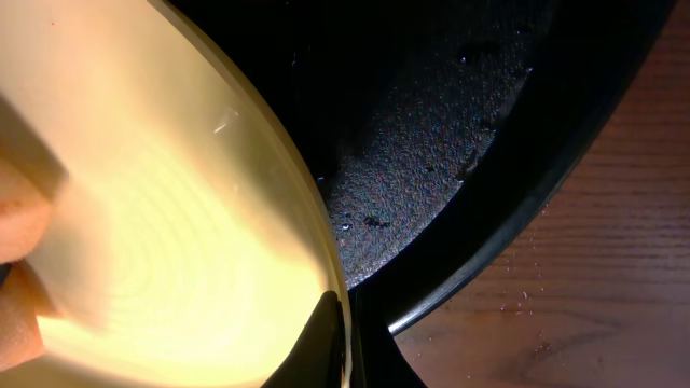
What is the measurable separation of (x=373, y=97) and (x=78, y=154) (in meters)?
0.091

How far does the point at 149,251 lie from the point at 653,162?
180 mm

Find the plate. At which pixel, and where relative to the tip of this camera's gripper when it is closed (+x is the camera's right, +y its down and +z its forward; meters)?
[162, 237], offset (-0.058, -0.020, 0.019)

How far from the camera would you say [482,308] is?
160mm

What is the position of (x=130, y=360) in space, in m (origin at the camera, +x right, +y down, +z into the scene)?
(-0.087, 0.069, 0.142)

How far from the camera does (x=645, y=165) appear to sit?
125 millimetres

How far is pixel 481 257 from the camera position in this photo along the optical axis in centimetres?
12.3

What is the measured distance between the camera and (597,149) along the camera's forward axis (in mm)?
122

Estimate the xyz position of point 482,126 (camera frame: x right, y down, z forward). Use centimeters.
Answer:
(4.6, -2.1, 11.4)

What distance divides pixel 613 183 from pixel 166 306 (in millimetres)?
171

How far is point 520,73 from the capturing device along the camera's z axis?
0.105 meters

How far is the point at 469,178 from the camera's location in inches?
4.82

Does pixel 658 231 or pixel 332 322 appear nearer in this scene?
pixel 332 322

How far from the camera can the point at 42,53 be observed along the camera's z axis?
0.092 m

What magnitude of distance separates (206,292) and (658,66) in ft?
0.536

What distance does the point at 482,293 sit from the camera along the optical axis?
0.156m

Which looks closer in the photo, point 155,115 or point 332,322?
point 332,322

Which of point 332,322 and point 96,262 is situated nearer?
point 332,322
